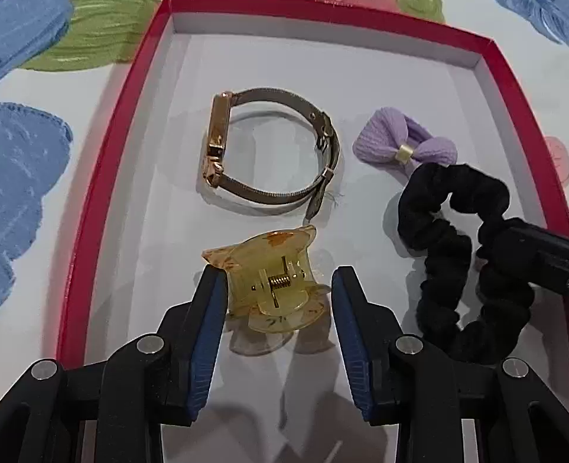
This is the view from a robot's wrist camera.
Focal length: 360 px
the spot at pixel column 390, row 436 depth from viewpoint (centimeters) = 12.5
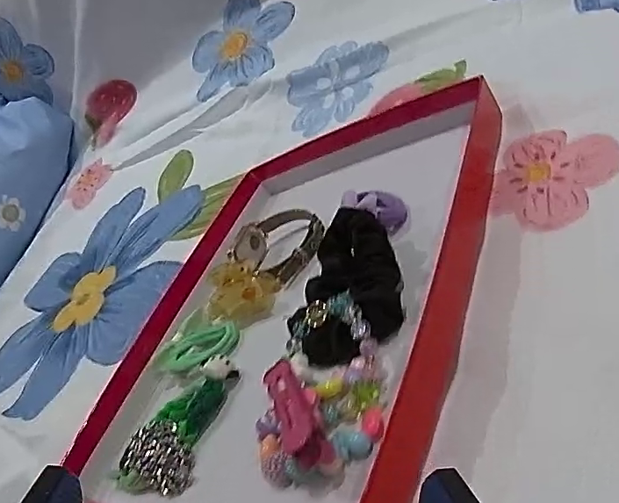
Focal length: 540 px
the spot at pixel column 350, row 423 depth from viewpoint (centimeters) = 21.0
